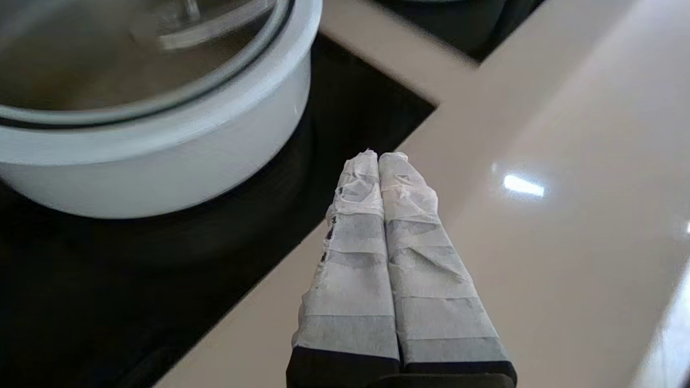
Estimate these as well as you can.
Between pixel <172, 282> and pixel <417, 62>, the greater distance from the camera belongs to pixel <417, 62>.
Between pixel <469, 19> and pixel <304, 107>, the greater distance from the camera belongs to pixel <469, 19>.
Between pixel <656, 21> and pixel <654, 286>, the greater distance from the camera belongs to pixel <656, 21>.
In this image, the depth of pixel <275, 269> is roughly 36.4 centimetres.
